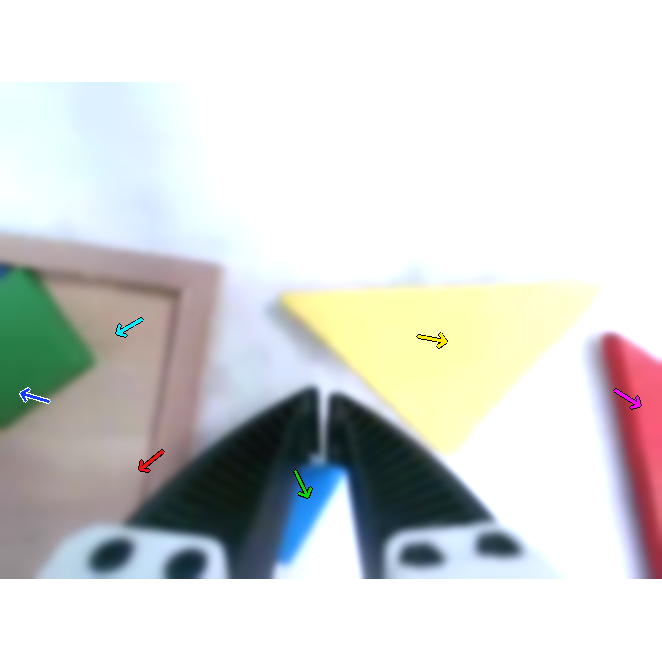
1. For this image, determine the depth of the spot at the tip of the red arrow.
The depth is 14.6cm.
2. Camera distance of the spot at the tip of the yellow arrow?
About 13.9cm from the camera.
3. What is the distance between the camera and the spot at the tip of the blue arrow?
14.0cm, roughly.
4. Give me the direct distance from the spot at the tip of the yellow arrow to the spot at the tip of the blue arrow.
Looks like 12.6cm.
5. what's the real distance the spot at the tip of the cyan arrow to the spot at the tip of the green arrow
Somewhere around 7.7cm.
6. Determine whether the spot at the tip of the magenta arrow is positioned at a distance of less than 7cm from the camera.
Nope.
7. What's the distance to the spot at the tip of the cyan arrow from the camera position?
That's 14.7cm.
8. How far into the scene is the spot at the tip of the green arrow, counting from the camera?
13.8cm from the camera.
